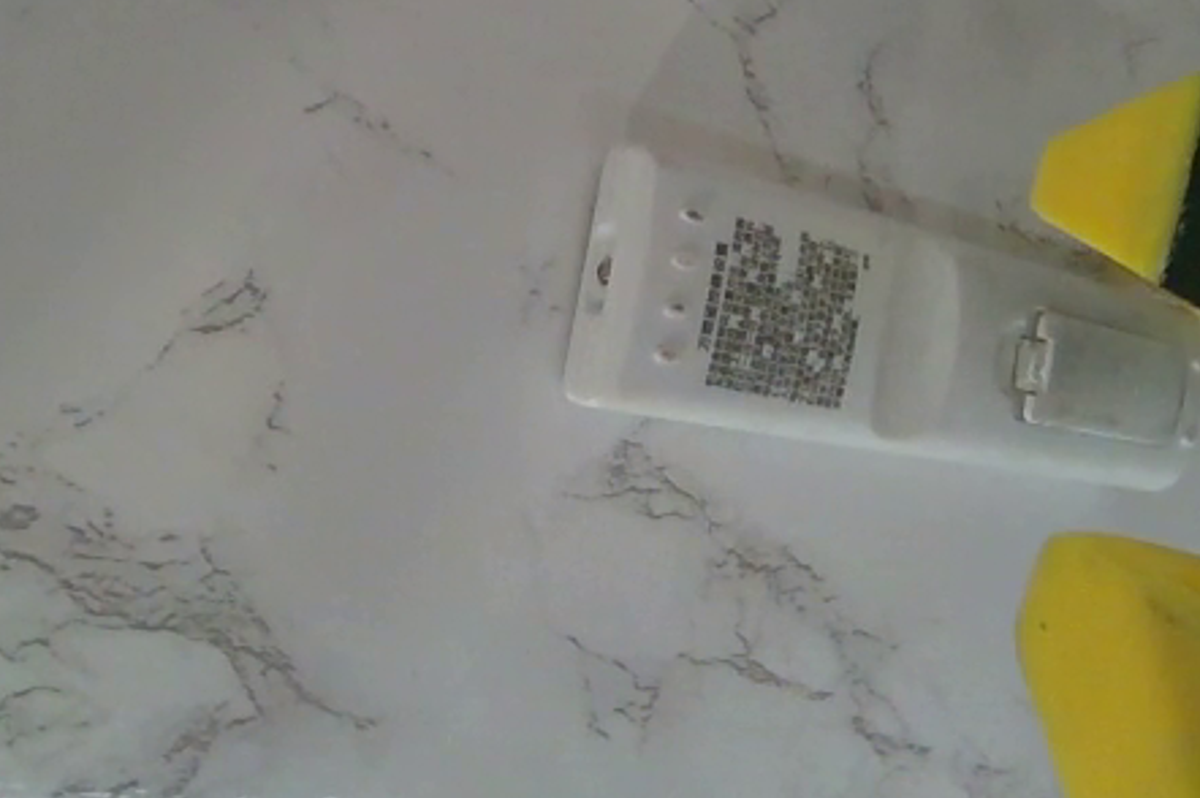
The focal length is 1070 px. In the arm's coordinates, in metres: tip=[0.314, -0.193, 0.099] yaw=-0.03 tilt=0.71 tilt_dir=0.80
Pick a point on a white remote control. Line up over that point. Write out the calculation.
White remote control: pixel (758, 308)
Where the gripper would land: (217, 424)
Offset right in the picture ≈ 0.098 m
Offset up in the picture ≈ 0.018 m
Picture right, in the arm's axes = (cos(yaw), sin(yaw)) = (cos(-0.03), sin(-0.03)) = (1.000, -0.030)
Picture up, in the arm's axes = (-sin(yaw), cos(yaw)) = (0.030, 1.000)
Move = offset right · picture right + offset up · picture up = 0.098 · (1.000, -0.030) + 0.018 · (0.030, 1.000) = (0.099, 0.015) m
New position = tip + move = (0.314, -0.193) + (0.099, 0.015) = (0.413, -0.178) m
Length of the move = √(0.099² + 0.015²) = 0.100 m
Lined up to begin with (within 0.02 m)? 0.100 ≥ 0.02, so no
